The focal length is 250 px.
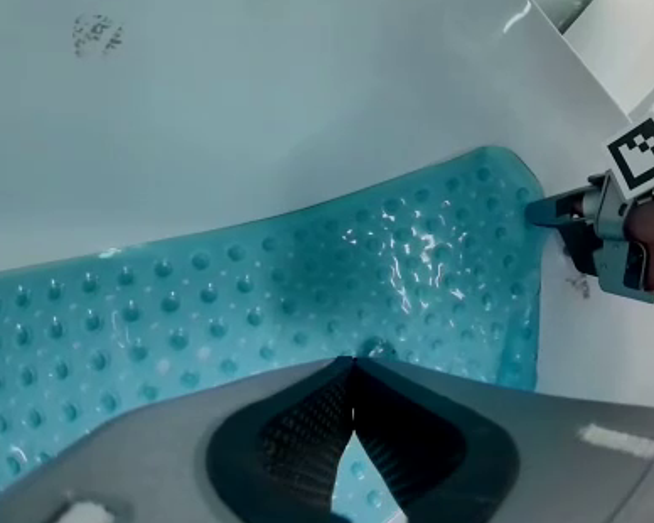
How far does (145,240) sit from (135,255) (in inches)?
0.76

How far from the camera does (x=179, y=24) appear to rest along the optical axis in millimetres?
134

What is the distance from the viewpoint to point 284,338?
255mm

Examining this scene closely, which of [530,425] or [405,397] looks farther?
[405,397]

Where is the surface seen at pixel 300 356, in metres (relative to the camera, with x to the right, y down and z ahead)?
(-0.027, 0.097, 0.253)

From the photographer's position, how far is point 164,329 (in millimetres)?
230

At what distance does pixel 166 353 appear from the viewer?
0.22 metres

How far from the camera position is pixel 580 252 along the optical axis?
0.689ft

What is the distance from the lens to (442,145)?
25.9 cm

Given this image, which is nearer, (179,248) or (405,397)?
(405,397)

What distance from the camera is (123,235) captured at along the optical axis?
0.764 feet

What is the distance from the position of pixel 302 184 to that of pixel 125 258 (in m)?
0.21

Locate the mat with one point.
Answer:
(140, 316)

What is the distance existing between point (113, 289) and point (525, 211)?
473 millimetres

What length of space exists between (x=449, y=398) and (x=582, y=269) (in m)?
0.31

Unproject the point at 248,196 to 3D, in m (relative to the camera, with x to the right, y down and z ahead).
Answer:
(-0.083, -0.067, 0.256)

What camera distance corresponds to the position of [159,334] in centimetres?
22.6
